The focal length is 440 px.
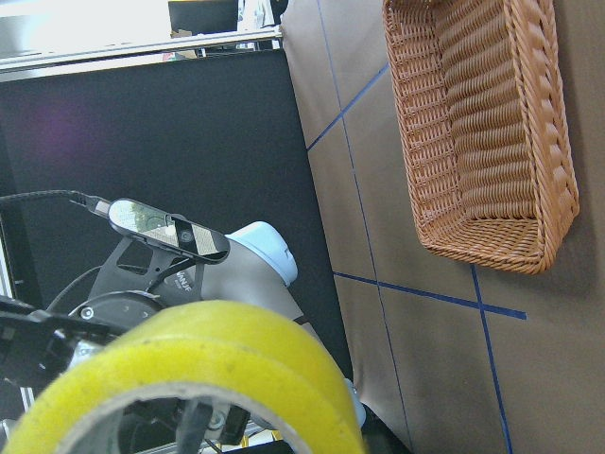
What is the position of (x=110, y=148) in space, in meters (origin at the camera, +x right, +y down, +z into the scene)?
(-0.571, -0.229, 1.290)

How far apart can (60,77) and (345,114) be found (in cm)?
86.7

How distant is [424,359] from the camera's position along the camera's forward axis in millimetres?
836

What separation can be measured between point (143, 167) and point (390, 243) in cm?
80.9

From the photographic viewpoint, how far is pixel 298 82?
4.359ft

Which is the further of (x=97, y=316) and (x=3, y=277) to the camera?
(x=3, y=277)

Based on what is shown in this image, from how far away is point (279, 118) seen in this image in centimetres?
138.4

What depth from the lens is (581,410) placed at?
465 mm

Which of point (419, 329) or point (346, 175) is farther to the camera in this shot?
point (346, 175)

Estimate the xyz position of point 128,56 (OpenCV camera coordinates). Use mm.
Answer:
(-520, -501, 1292)

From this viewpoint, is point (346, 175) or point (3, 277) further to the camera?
point (3, 277)

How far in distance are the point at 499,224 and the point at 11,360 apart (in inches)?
19.09

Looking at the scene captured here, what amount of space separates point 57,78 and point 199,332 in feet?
4.664

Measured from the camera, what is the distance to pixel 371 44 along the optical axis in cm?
78.4

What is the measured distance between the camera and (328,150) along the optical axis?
1.169 meters

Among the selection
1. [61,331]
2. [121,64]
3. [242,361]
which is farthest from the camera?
[121,64]

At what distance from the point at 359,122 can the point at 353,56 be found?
0.427 feet

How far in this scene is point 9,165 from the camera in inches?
48.71

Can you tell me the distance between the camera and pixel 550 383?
1.660 feet

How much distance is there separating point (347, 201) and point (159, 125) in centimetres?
63.5

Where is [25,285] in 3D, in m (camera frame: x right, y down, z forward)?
(-0.778, 0.166, 1.217)

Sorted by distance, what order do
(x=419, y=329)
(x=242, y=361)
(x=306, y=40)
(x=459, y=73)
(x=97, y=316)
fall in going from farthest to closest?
(x=306, y=40), (x=419, y=329), (x=459, y=73), (x=97, y=316), (x=242, y=361)

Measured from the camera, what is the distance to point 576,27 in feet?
1.238
